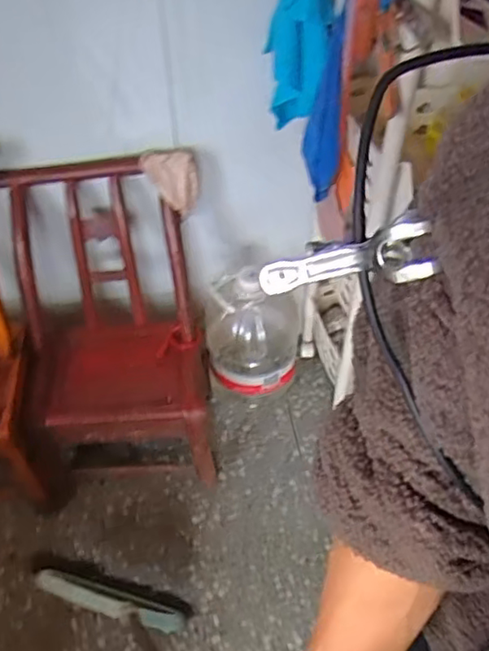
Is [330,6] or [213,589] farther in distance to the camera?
[213,589]

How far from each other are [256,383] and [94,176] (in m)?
0.577

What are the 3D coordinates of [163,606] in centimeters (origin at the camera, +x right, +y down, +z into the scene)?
(-14.6, 50.6, 107.7)

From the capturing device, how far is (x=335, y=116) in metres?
1.064

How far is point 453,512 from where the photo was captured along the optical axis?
312 mm

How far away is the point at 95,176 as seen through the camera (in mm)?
1217

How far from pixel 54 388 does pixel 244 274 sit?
0.468 meters

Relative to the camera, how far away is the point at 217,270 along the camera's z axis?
4.780 feet

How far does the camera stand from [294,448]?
4.946 ft

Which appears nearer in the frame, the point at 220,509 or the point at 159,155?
the point at 159,155

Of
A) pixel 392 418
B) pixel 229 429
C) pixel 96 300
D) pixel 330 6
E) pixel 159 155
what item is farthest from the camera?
pixel 229 429

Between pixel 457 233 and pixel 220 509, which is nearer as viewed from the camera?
pixel 457 233

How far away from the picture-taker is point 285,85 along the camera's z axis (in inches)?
41.74

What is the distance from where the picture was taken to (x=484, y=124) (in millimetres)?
206

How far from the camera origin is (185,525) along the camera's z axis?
139.2 cm

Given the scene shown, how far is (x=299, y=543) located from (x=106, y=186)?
2.858ft

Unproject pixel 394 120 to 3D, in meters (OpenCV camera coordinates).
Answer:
(0.210, -0.287, 0.869)

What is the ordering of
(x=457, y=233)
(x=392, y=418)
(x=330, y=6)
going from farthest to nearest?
(x=330, y=6) → (x=392, y=418) → (x=457, y=233)

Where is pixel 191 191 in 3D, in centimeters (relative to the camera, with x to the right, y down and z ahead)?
(-10.4, -26.2, 119.7)

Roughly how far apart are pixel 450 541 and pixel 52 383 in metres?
1.064

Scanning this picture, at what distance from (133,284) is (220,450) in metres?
0.463

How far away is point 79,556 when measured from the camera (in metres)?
1.345

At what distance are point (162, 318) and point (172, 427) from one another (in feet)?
0.932
